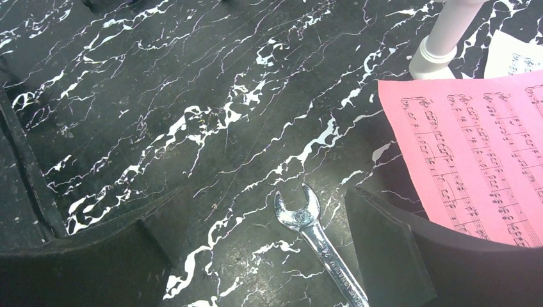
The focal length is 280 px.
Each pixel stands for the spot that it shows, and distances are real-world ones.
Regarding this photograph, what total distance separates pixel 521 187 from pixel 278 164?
0.728 feet

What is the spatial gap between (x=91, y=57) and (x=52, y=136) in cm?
12.6

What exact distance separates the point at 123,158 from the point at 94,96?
4.33 inches

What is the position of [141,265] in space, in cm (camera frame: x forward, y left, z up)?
(9.7, 4.6, -3.8)

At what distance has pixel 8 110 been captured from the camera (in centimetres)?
40.0

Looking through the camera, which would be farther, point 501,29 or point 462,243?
point 501,29

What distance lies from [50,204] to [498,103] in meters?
0.520

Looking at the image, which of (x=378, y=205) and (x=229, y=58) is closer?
(x=378, y=205)

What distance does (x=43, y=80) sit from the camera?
1.328ft

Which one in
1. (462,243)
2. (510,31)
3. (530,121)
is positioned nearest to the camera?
(462,243)

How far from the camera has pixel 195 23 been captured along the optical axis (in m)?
0.387

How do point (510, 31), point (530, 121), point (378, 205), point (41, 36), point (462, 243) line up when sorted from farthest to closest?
point (41, 36)
point (510, 31)
point (530, 121)
point (378, 205)
point (462, 243)

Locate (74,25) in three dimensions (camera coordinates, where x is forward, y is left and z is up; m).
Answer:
(0.426, 0.306, 0.203)

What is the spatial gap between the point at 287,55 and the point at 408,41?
5.64 inches

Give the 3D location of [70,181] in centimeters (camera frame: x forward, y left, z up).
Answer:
(34.8, 25.6, -3.2)

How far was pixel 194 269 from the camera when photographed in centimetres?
29.2

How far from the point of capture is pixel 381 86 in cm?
24.2

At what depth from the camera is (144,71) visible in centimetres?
37.8

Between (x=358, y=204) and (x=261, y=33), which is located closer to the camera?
(x=358, y=204)

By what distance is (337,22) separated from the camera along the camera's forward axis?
34.9cm

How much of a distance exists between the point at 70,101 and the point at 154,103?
132 millimetres

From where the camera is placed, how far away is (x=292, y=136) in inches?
12.43

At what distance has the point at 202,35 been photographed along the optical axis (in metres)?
0.379
